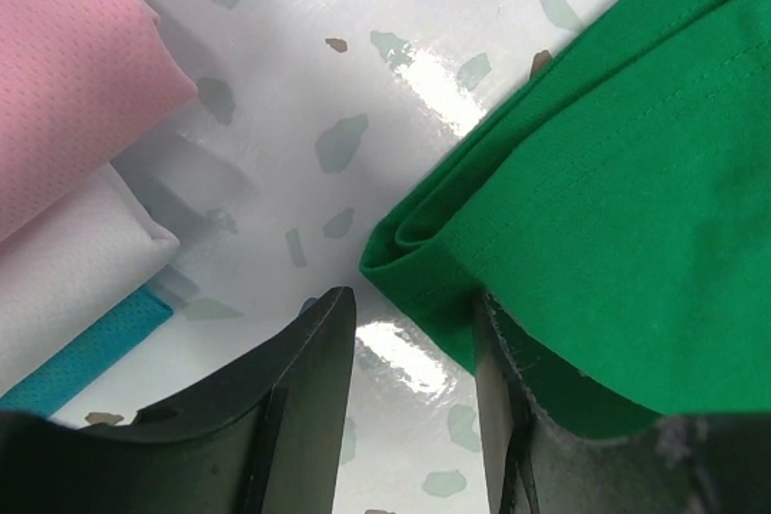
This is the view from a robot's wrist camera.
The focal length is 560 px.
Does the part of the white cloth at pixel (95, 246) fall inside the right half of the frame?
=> No
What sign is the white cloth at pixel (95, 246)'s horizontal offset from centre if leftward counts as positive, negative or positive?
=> Positive
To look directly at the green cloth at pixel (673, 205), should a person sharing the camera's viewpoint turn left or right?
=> Right
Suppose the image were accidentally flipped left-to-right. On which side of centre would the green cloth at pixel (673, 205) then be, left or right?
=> Left
